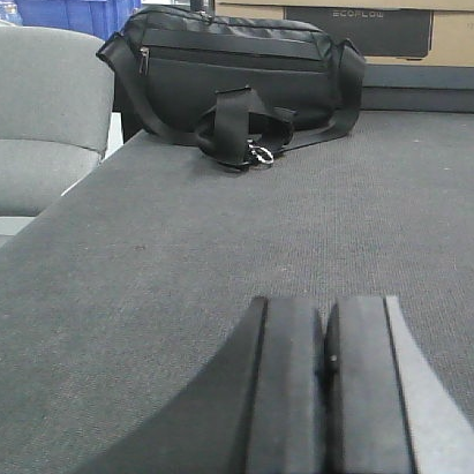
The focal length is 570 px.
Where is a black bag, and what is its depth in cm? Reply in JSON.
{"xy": [235, 70], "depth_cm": 76.0}
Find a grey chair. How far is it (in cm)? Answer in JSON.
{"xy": [22, 117], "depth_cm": 114.8}
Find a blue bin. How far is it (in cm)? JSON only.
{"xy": [65, 4], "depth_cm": 137.0}
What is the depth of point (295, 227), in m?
0.51
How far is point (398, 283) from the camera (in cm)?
42.2
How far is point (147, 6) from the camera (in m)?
0.77
